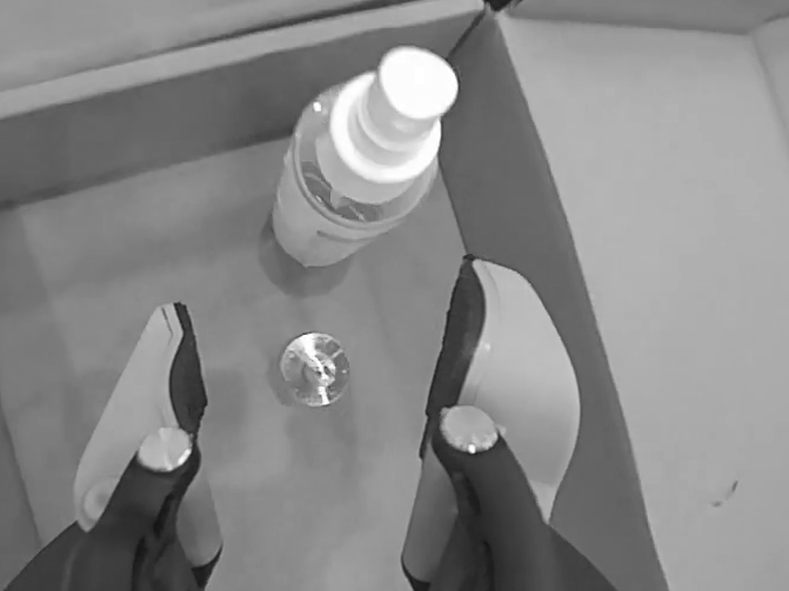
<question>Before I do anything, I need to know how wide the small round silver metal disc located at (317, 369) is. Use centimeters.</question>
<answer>2.9 cm or so.</answer>
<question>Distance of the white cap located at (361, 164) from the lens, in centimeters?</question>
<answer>12.7 cm or so.</answer>
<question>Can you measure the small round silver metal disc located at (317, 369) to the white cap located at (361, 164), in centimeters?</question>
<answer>Just about 11.5 cm.</answer>
